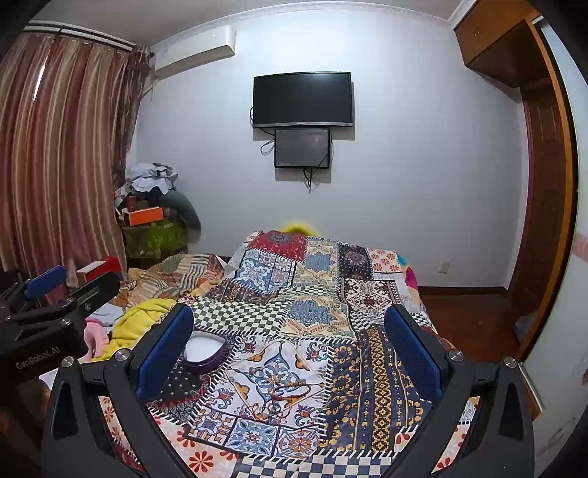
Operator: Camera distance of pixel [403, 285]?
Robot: 79.1 cm
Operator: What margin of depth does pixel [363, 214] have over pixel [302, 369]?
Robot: 122.3 cm
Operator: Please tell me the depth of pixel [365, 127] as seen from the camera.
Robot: 141.5 cm
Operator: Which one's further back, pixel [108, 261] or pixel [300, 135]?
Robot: Pixel [300, 135]
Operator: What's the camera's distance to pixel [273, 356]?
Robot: 41.1 cm
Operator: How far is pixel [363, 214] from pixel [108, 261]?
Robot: 175.2 cm
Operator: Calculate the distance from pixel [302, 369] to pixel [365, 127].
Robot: 157.9 cm
